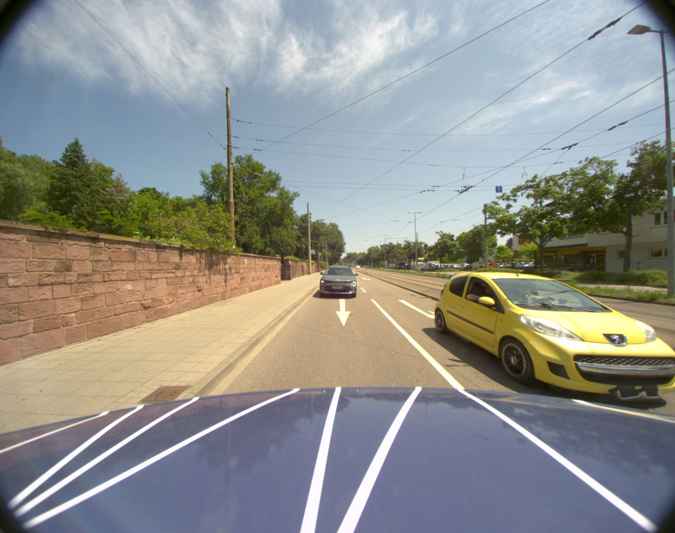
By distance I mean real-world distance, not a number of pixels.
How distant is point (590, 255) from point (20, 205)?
67.4 m

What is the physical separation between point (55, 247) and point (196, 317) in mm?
3488

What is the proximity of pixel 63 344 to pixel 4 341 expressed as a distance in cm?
75

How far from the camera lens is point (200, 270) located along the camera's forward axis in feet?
25.7

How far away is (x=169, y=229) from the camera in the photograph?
884cm

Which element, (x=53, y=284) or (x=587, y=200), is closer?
(x=53, y=284)

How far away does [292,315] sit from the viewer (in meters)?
7.85

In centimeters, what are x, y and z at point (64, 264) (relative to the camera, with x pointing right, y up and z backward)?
(-460, 9, -398)

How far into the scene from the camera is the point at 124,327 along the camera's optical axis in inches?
199

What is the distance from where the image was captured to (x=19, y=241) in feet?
11.2

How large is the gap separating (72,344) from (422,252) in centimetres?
7253

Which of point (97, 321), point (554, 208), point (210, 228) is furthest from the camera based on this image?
point (554, 208)

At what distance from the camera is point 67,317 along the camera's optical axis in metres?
4.01

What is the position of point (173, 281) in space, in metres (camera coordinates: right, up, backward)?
(-4.57, -0.35, -6.55)

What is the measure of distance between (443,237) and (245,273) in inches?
2052

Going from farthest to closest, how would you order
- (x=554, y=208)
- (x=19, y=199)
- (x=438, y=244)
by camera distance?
(x=438, y=244)
(x=554, y=208)
(x=19, y=199)

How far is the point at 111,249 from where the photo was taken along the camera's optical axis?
188 inches

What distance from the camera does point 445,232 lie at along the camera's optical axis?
177ft

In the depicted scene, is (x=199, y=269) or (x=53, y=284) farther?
(x=199, y=269)

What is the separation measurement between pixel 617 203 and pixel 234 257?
92.1 feet

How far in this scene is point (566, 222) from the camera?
2212cm

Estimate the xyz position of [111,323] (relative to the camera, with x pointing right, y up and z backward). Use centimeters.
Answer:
(-455, -109, -475)
